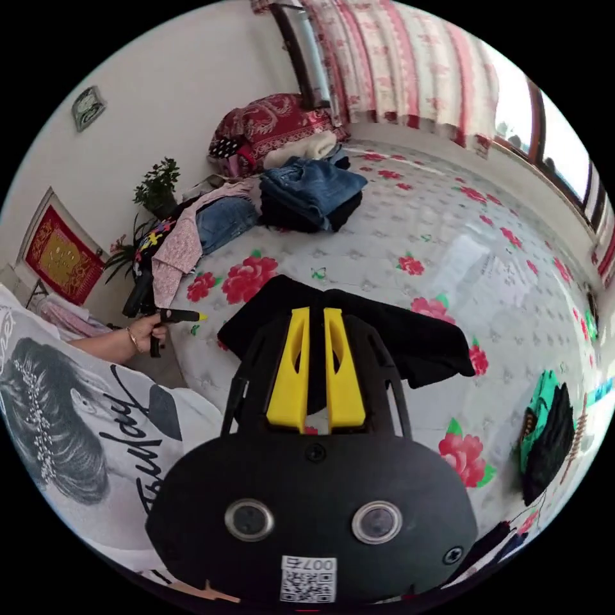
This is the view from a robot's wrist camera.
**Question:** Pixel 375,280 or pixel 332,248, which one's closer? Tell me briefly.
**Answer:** Looks like pixel 375,280.

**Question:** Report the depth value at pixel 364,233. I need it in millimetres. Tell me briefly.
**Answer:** About 614mm from the camera.

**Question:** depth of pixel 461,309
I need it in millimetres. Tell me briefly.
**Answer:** Its depth is about 418mm.

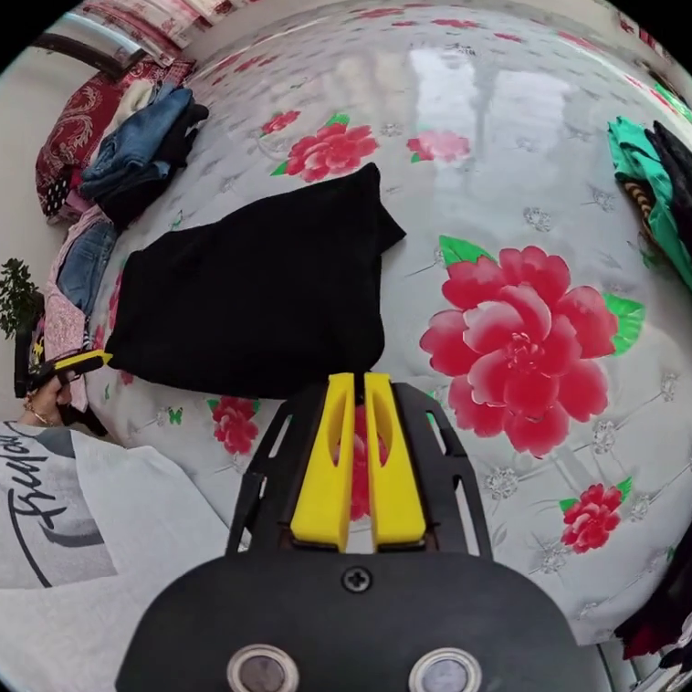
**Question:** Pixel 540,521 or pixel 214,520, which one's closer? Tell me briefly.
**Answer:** Looks like pixel 540,521.

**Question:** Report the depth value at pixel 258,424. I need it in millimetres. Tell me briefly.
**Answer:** About 305mm from the camera.

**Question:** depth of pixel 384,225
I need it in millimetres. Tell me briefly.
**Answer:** Its depth is about 284mm.

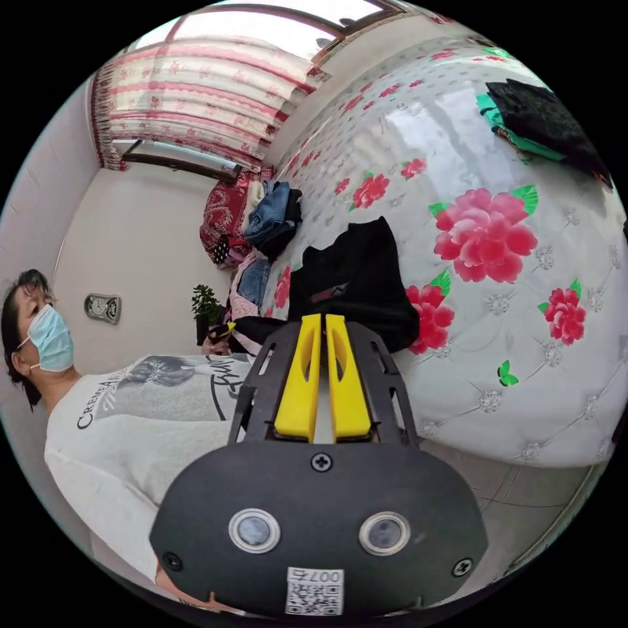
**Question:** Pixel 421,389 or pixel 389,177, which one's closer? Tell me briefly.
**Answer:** Looks like pixel 421,389.

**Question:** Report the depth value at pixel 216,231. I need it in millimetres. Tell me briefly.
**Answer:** About 1745mm from the camera.

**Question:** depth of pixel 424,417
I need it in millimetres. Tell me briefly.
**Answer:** Its depth is about 280mm.

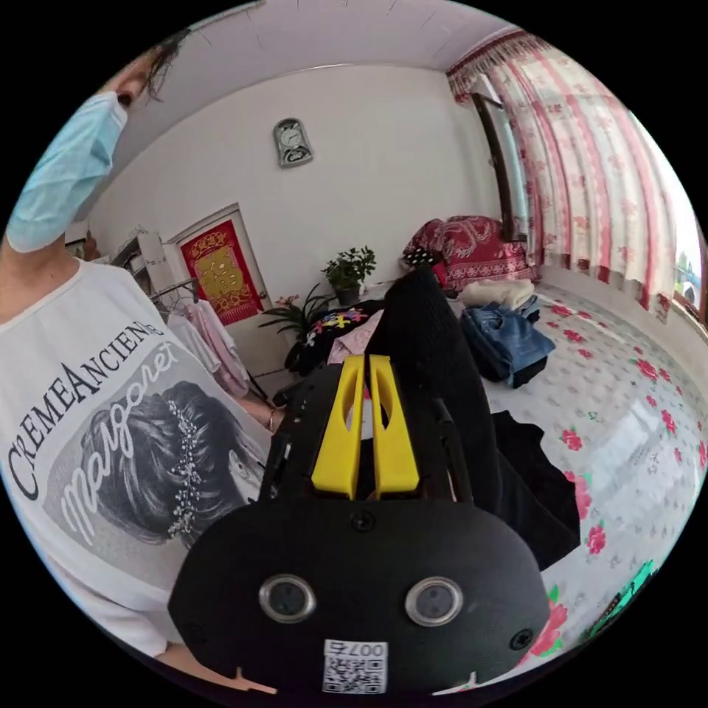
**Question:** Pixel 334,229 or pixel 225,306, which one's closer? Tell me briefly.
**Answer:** Looks like pixel 334,229.

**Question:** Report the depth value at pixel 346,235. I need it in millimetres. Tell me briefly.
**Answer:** About 1842mm from the camera.

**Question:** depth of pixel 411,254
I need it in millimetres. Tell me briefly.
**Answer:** Its depth is about 1834mm.

